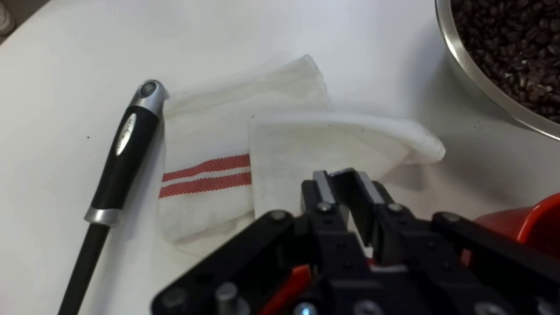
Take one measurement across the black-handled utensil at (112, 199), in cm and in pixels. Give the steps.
Actual size ≈ 2.3 cm
Edges: (95, 192), (123, 204)
Size in pixels = √((123 - 95)² + (204 - 192)²) = 30 px
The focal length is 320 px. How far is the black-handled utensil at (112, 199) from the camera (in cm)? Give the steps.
Depth = focal length × actual size / size in pixels = 320 × 2.3 / 30 = 24.5 cm
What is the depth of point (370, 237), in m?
0.137
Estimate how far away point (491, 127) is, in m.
0.270
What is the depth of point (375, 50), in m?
0.292
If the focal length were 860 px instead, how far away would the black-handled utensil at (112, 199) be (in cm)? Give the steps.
Depth = focal length × actual size / size in pixels = 860 × 2.3 / 30 = 65.9 cm
